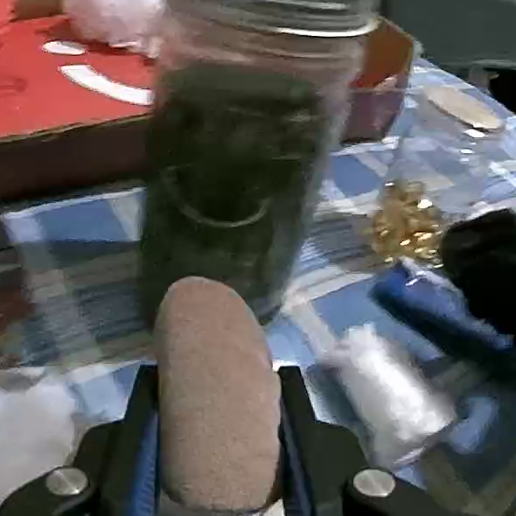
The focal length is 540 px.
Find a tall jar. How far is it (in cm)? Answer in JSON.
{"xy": [262, 32], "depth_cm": 11.5}
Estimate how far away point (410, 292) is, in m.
0.213
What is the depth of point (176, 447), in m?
0.092
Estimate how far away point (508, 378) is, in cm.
19.5
